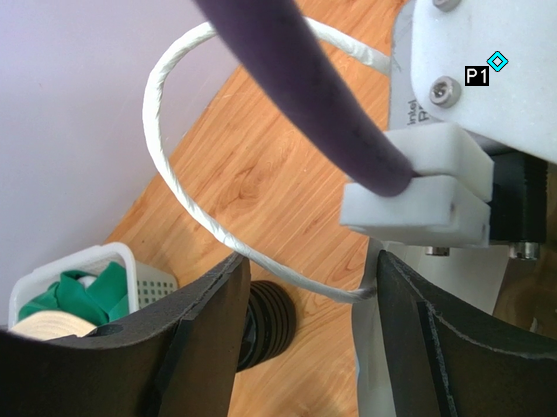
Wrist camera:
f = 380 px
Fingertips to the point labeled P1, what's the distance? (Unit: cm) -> 10.2 centimeters
